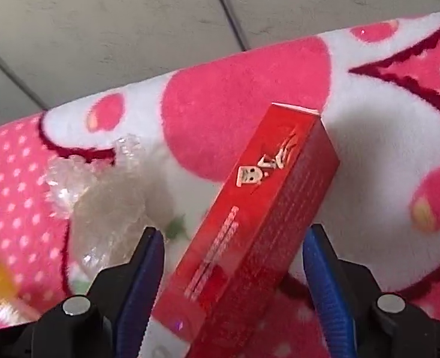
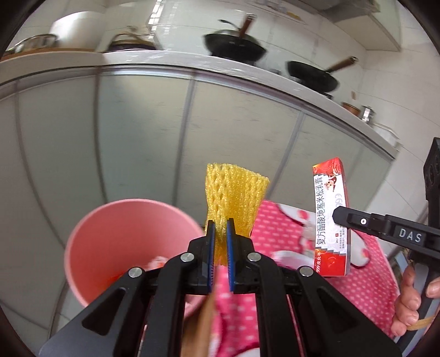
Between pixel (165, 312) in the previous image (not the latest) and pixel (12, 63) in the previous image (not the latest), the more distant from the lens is pixel (12, 63) in the previous image (not the latest).
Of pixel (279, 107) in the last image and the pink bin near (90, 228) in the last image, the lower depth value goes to the pink bin near (90, 228) in the last image.
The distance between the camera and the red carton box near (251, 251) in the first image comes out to 0.13 m.
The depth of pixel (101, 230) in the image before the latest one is 0.16 m.
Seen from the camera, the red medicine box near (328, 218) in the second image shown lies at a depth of 0.15 m.
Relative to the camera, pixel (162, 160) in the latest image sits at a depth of 0.63 m.
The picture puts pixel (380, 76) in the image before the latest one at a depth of 0.17 m.
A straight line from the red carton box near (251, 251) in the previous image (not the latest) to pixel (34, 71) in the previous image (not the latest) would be 0.61 m long.
